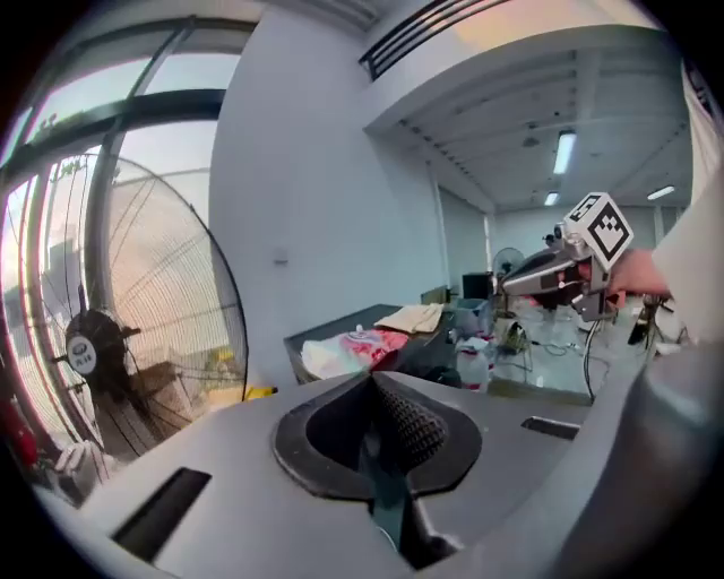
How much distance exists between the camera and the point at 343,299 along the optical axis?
3.900ft

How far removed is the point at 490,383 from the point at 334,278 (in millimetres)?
1807

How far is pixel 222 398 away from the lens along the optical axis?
0.66 metres

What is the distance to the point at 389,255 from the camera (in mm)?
1491

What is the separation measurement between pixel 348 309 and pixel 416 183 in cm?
165.9

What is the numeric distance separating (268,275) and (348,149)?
1.17 meters

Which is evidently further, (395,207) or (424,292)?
(424,292)

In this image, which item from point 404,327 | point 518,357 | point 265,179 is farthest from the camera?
point 518,357

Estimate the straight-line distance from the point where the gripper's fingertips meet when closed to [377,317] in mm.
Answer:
717

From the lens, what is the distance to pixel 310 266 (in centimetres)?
103.3

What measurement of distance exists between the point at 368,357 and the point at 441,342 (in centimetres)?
32.8

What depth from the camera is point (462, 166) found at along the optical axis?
2409 millimetres

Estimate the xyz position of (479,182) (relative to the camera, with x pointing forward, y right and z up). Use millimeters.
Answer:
(3018, 2489, 2348)

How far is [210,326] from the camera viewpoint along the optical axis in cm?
86.0

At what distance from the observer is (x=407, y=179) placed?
1.67m

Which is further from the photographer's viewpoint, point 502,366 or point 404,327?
point 502,366

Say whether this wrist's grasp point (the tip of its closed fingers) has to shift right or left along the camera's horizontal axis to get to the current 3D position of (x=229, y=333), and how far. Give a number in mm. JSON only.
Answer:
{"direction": "left", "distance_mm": 716}

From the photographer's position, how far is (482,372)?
3.486 ft

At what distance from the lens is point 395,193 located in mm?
1531

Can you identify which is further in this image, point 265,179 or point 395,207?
point 395,207

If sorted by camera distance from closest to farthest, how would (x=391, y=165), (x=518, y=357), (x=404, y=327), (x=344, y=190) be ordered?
(x=404, y=327) → (x=344, y=190) → (x=391, y=165) → (x=518, y=357)

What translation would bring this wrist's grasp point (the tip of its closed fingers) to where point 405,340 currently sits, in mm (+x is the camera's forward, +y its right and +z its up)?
(419, 119, -113)

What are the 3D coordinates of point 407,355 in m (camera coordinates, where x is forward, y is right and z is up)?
(0.459, 0.118, -0.189)

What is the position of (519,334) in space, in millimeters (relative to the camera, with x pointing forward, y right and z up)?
(1765, 2014, -594)

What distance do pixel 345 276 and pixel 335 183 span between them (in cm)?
68.2

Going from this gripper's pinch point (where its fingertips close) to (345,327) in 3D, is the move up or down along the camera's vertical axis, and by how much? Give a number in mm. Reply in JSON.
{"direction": "down", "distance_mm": 118}

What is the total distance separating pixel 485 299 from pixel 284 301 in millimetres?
2640
